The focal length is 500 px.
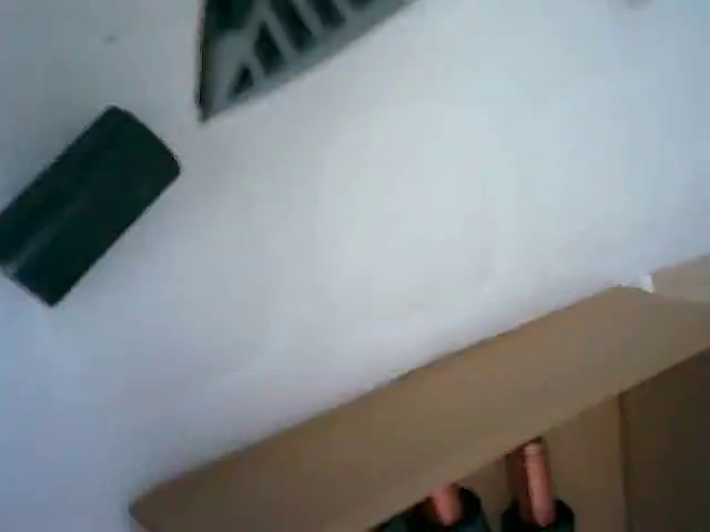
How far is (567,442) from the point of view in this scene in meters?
0.180

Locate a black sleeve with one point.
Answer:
[83,204]
